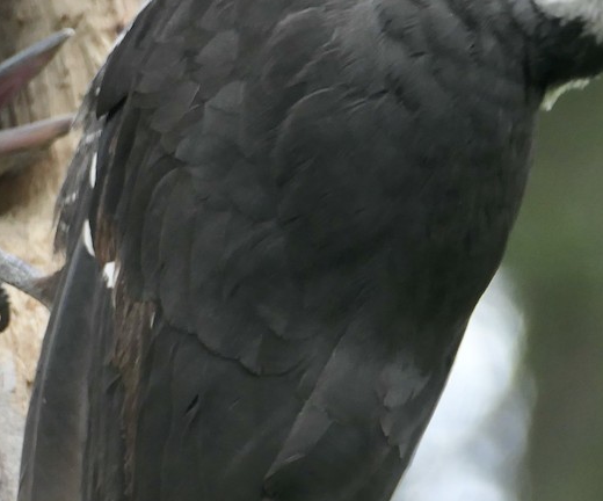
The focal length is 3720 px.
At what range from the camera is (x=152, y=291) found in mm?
5477

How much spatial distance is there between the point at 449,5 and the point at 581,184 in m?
6.06

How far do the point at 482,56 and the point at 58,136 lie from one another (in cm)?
144

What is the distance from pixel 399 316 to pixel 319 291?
0.14m

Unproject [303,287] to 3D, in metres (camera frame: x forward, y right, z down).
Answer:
(5.39, 0.00, 0.05)

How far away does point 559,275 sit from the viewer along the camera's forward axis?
11.6 m

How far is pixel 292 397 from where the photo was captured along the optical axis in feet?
17.3

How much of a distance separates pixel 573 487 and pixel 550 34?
21.2 ft

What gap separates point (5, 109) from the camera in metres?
7.37

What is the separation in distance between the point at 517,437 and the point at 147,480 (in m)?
7.57

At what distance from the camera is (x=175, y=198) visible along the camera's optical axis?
5.59 m

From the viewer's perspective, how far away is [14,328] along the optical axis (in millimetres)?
5986

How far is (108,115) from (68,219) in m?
0.24

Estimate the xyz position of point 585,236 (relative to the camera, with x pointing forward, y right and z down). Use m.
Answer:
(11.52, 0.88, -0.04)

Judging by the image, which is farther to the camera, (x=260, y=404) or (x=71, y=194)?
(x=71, y=194)

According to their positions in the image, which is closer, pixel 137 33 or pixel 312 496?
pixel 312 496

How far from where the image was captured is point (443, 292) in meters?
5.55

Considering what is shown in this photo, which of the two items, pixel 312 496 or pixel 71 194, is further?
pixel 71 194

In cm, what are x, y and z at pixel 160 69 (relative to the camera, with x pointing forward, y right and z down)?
(583, -22, -28)

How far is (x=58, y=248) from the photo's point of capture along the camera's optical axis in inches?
246

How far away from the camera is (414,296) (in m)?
5.49
